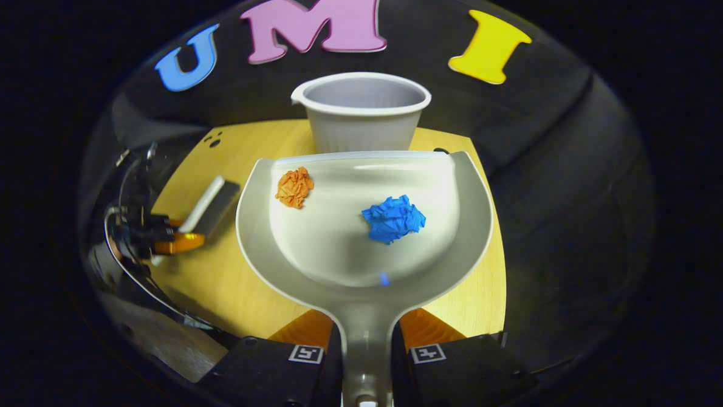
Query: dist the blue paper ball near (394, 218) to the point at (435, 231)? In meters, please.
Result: 0.041 m
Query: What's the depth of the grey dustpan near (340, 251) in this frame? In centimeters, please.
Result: 16.9 cm
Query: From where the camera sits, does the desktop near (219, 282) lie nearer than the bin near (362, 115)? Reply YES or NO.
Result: NO
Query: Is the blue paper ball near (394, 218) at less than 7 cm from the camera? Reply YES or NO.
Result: NO
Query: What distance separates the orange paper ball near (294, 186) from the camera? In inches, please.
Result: 7.5 in
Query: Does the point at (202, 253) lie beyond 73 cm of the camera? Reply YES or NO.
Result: NO
